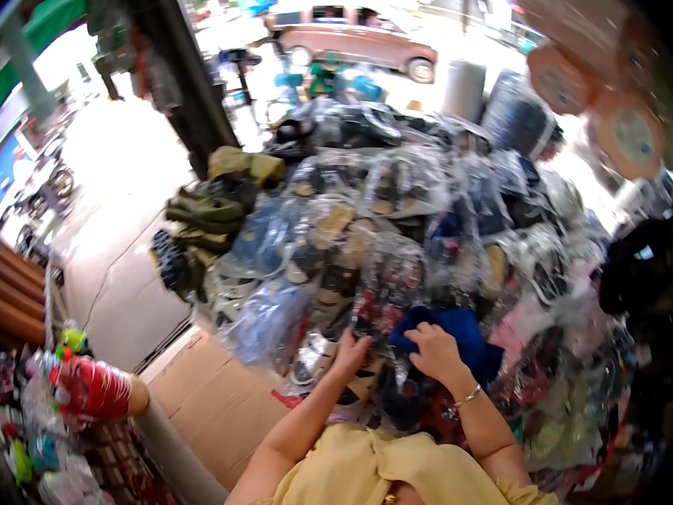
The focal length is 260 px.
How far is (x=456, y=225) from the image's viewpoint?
58.0 cm

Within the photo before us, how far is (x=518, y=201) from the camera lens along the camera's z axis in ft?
2.13

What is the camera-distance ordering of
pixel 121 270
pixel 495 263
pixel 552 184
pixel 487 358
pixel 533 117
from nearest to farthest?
pixel 487 358 < pixel 495 263 < pixel 552 184 < pixel 533 117 < pixel 121 270

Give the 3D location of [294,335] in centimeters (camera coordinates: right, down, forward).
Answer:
(-9.8, 19.7, 58.4)

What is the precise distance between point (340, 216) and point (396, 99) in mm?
1768

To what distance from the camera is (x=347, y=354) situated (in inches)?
18.40

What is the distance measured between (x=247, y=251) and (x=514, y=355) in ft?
2.35

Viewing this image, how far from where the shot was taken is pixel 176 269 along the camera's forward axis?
61.0 centimetres

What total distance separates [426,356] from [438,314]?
117 mm

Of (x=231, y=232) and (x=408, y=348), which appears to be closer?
(x=408, y=348)

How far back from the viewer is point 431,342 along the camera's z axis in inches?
16.25

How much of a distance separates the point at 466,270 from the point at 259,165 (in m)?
0.68

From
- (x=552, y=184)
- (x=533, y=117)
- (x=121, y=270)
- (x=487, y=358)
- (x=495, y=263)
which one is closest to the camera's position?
(x=487, y=358)

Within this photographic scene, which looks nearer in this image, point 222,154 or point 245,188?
point 245,188

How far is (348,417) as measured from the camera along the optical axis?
49.9 centimetres

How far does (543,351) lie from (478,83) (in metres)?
1.57

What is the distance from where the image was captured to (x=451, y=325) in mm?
489

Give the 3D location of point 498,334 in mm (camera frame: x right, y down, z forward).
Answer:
(370, 182, 481)

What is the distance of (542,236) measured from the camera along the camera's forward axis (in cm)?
50.9

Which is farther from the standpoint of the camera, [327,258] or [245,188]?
[245,188]

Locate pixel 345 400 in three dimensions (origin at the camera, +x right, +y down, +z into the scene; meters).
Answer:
(0.023, 0.312, 0.484)

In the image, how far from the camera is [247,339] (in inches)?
21.94

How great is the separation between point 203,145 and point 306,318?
811 mm
